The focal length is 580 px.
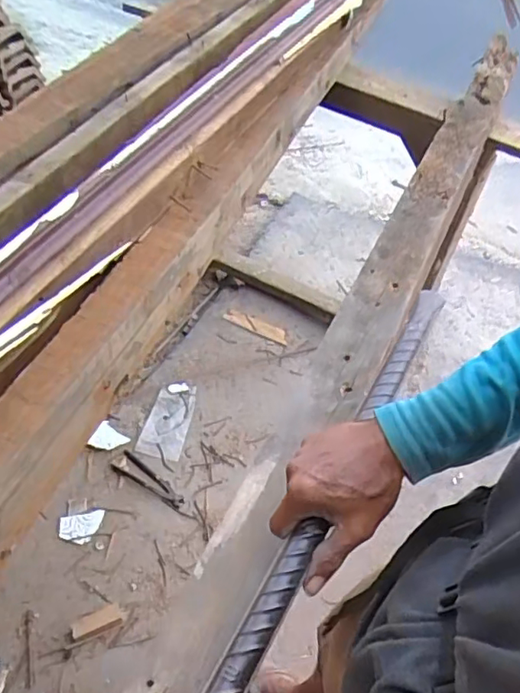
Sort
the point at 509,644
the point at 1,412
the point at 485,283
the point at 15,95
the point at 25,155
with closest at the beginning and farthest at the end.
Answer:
the point at 509,644
the point at 1,412
the point at 25,155
the point at 15,95
the point at 485,283

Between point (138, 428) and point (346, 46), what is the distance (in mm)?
1062

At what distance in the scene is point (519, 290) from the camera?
2.187 metres

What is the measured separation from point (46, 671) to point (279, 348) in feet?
3.547

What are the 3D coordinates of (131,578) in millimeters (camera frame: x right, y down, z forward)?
(-303, 545, 1313)

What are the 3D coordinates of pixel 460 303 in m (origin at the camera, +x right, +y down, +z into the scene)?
(0.723, -0.150, 2.084)

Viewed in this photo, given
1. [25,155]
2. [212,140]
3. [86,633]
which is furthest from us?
[86,633]

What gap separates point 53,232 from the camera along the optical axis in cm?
65.6

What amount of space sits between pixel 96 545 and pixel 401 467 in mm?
1102

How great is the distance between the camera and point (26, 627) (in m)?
1.226

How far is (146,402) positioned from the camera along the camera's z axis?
5.354 feet

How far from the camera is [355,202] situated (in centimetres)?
250.6

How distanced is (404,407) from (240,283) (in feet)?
5.092

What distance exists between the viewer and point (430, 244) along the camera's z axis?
841mm

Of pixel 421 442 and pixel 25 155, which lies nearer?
pixel 421 442

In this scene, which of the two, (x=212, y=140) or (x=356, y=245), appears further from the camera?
(x=356, y=245)

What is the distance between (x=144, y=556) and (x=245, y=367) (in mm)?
653

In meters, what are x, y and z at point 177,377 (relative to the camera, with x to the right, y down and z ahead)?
(-0.244, 0.094, 1.713)

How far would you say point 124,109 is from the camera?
2.898 feet

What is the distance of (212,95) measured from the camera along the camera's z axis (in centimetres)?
89.2

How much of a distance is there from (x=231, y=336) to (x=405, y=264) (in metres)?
1.059

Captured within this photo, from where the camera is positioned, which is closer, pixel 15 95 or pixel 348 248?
pixel 15 95

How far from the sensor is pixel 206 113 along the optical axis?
879 mm
